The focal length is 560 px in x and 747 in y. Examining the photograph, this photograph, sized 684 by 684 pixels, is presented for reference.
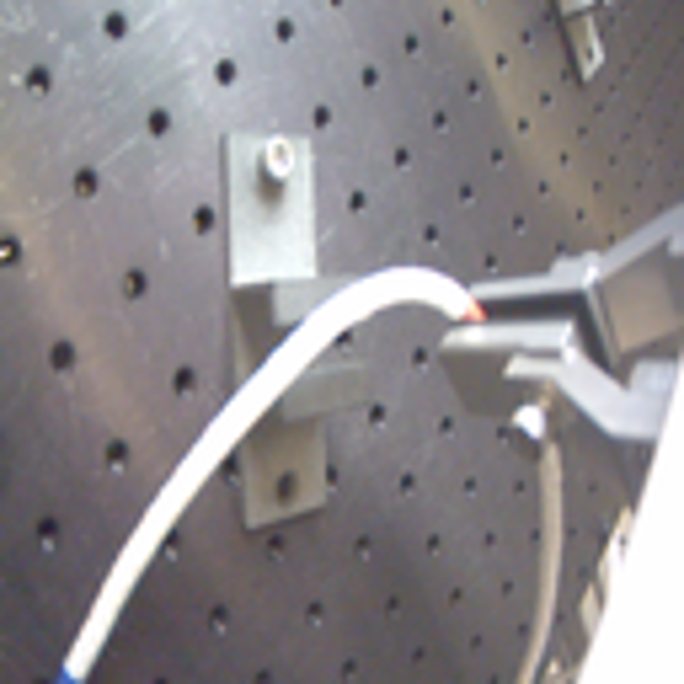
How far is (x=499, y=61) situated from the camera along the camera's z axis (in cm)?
23.2

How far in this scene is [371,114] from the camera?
0.18 m

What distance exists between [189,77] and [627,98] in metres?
0.27

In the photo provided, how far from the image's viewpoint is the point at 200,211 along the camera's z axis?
15.7 centimetres

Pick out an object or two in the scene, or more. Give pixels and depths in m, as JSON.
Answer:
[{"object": "clip", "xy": [275, 227], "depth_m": 0.161}]

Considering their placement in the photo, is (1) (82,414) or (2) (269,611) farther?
(2) (269,611)

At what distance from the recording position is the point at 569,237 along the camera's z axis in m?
0.26

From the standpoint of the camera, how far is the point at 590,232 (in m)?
0.27

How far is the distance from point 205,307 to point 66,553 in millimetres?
63

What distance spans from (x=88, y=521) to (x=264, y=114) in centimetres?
10.0

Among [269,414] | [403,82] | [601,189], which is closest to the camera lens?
[269,414]

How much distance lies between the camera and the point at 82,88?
129mm

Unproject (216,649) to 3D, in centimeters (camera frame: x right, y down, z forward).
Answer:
(-3.8, 6.7, 15.4)

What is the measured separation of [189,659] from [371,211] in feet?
0.40

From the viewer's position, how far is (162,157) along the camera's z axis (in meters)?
0.14

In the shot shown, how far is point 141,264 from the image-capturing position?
141 millimetres

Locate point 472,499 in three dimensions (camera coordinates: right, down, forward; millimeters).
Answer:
(50, 46, 218)

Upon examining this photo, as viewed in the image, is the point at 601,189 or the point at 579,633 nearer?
the point at 601,189
